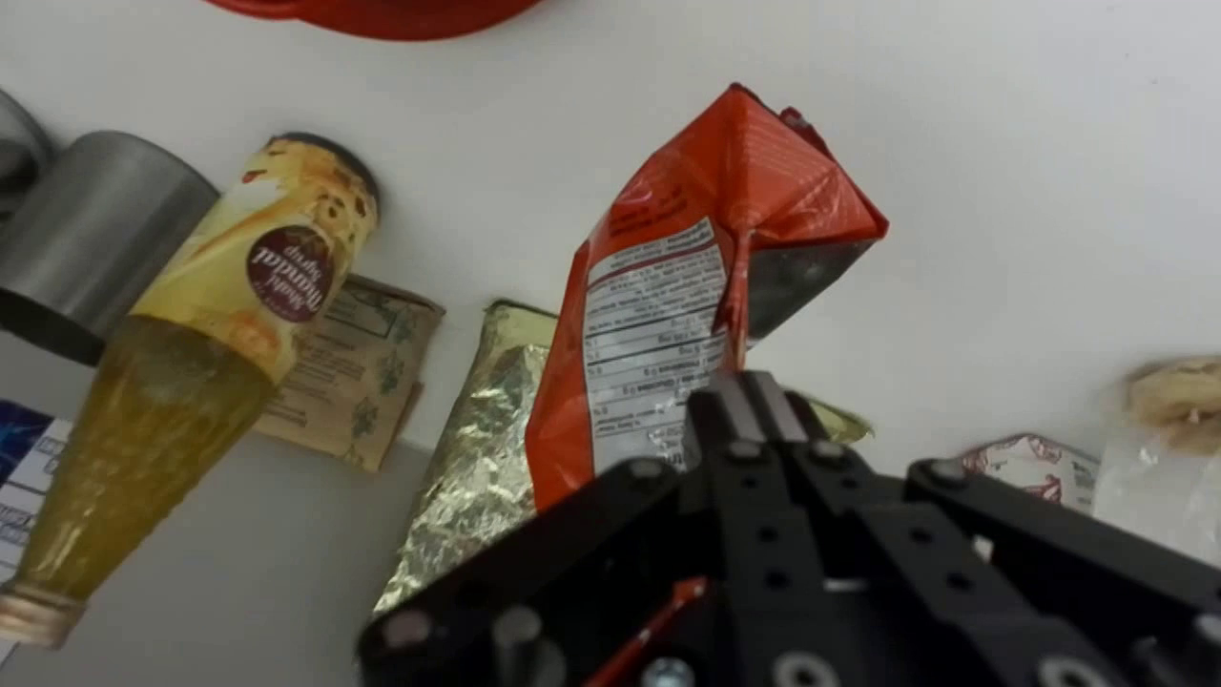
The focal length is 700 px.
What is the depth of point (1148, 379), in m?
0.369
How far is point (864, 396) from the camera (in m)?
0.470
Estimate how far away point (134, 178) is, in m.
0.434
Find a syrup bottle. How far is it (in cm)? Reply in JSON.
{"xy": [237, 296], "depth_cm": 34.7}
